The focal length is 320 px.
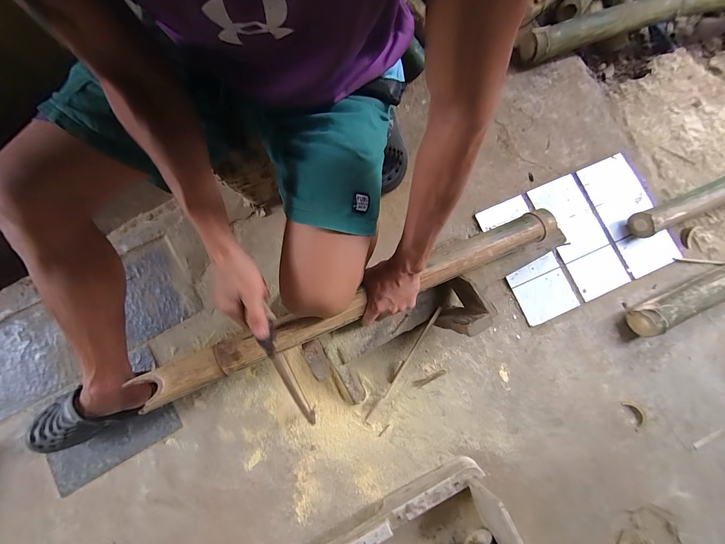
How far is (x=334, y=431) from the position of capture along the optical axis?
71.5cm

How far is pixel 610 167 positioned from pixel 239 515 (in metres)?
1.235

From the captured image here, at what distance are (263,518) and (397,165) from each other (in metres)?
0.833

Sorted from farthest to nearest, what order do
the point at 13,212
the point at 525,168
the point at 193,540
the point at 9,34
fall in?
the point at 9,34 > the point at 525,168 > the point at 193,540 > the point at 13,212

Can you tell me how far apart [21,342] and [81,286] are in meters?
0.449

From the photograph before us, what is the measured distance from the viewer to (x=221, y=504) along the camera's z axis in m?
0.693

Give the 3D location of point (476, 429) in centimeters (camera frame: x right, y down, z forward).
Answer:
(25.1, 34.6, 70.4)

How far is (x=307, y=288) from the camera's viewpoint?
1.458 ft

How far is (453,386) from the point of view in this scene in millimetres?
724

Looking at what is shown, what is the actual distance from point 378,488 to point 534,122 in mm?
975

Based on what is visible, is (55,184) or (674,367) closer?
(55,184)

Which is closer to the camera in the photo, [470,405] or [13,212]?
[13,212]

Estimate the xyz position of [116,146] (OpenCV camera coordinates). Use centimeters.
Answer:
(-33.1, -16.8, 43.1)

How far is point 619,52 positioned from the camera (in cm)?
105.4

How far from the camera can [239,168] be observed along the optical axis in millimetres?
594

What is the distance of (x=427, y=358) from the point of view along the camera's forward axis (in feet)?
2.420

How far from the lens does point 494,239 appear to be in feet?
2.060

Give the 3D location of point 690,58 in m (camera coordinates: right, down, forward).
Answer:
(1.054, -0.685, 1.030)

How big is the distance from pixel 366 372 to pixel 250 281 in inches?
16.20

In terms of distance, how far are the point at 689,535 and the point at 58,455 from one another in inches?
53.36

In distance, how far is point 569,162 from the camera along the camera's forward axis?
849 mm

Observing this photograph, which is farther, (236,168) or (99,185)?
(236,168)

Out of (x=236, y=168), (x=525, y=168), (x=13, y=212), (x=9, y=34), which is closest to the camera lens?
(x=13, y=212)
